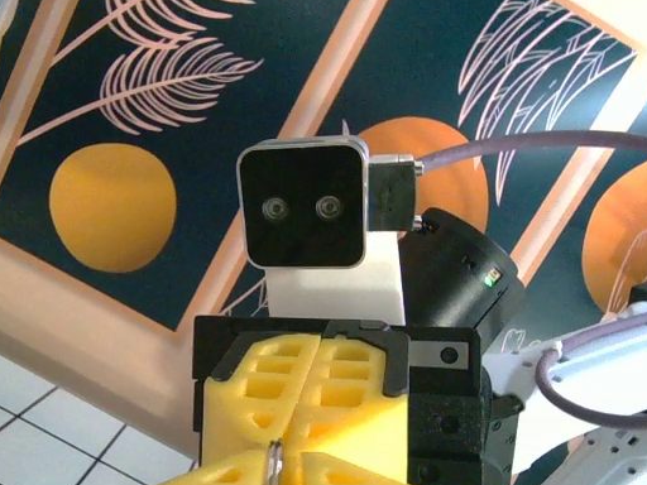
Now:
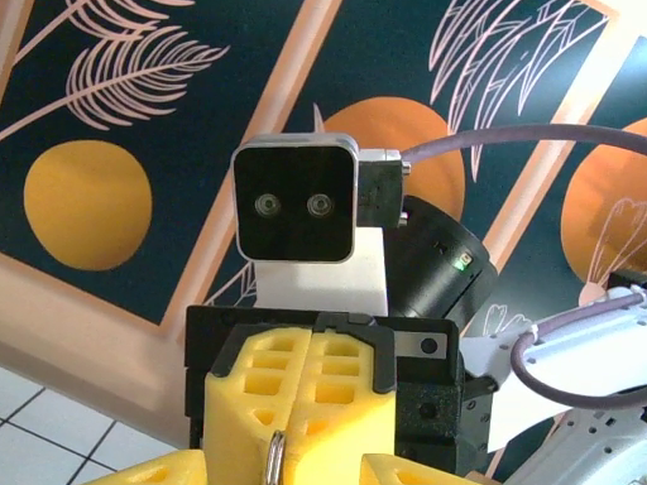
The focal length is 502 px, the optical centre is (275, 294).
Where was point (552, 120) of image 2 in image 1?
[578, 149]
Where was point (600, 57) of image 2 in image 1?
[628, 90]
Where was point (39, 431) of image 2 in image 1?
[51, 429]
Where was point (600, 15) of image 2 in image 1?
[629, 49]
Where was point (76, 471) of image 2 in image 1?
[86, 472]
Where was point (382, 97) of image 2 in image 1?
[410, 117]
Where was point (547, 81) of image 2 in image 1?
[574, 110]
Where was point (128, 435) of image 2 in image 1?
[137, 439]
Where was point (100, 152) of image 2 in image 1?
[128, 155]
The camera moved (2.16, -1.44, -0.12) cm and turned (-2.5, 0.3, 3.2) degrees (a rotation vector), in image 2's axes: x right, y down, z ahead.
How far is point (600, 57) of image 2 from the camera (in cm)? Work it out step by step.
Same point in image 1: (628, 90)
Lens distortion: small
With the camera's turn undone = (628, 90) rotated by (2.5, -0.3, -3.2) degrees = (618, 45)
Shift in x = 618 - 600 = 18 px
Pixels from centre = 618 - 275 = 343 px
Depth = (focal length × move right - pixels from centre × move ahead) / shift = (502 × 2.16 - 343 × (-0.12)) / 18 = (1084.32 - (-41.16)) / 18 = 1125.48 / 18 = 62.5 cm
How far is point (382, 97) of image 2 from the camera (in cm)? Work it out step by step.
Same point in image 1: (410, 117)
Lens distortion: small
With the camera's turn undone = (410, 117) rotated by (2.5, -0.3, -3.2) degrees = (399, 85)
Shift in x = 399 - 382 = 17 px
Pixels from centre = 399 - 275 = 124 px
Depth = (focal length × move right - pixels from centre × move ahead) / shift = (502 × 2.16 - 124 × (-0.12)) / 17 = (1084.32 - (-14.88)) / 17 = 1099.2 / 17 = 64.7 cm
